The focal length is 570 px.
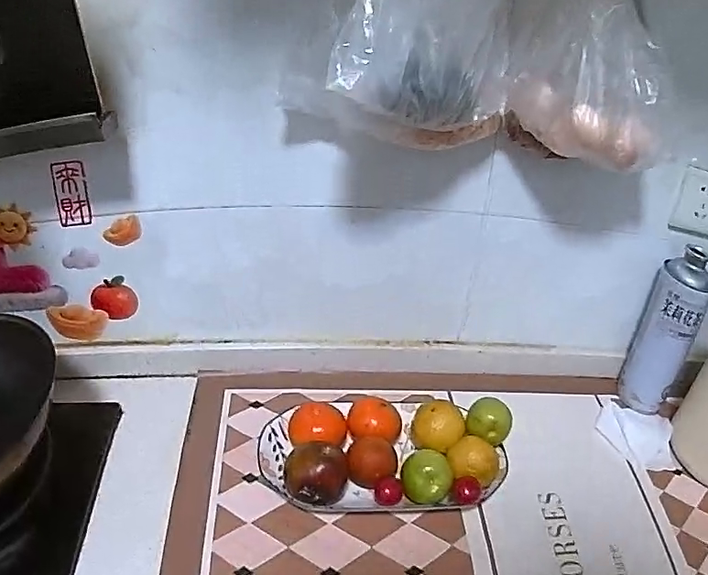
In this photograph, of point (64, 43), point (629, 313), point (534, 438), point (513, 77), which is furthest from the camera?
point (629, 313)

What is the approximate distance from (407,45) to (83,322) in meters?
0.53

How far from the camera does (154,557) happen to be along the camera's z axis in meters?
0.48

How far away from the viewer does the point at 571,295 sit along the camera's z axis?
0.73 metres

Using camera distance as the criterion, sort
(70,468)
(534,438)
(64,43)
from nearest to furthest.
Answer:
(64,43)
(70,468)
(534,438)

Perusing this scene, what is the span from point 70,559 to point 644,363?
0.75 metres

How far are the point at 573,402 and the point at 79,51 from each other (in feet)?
2.35

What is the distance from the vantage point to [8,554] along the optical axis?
1.468ft

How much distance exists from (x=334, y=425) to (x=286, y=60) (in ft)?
1.27

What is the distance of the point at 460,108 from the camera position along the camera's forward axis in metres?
0.49

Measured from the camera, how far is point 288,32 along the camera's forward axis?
529 mm

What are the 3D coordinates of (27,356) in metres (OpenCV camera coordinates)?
(-0.352, 0.060, 0.535)

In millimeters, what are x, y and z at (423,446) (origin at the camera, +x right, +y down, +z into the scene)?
(78, 171, 598)

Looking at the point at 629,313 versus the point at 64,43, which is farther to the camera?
the point at 629,313

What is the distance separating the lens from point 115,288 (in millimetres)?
660

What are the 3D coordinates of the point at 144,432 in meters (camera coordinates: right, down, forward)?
(-0.251, 0.168, 0.623)

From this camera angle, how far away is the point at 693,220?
66.5 cm

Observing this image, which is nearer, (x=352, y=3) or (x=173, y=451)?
(x=352, y=3)

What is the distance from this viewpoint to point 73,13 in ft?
1.27

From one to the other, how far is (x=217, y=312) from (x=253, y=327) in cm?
5.0

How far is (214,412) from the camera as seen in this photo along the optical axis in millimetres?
663

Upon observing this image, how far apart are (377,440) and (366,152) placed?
0.31m

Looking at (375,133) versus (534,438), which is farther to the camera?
(534,438)
